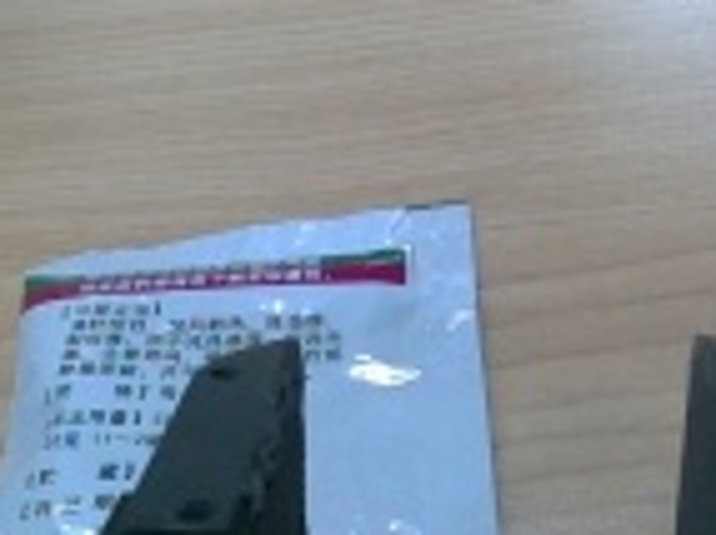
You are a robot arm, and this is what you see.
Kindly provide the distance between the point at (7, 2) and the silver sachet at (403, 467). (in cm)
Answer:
16.2 cm
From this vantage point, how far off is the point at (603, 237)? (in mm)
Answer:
164 mm
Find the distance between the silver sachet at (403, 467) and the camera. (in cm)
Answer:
14.1 cm
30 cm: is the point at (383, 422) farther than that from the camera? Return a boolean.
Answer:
false
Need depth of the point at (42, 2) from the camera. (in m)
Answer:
0.248 m
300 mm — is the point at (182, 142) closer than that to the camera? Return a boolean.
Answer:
true
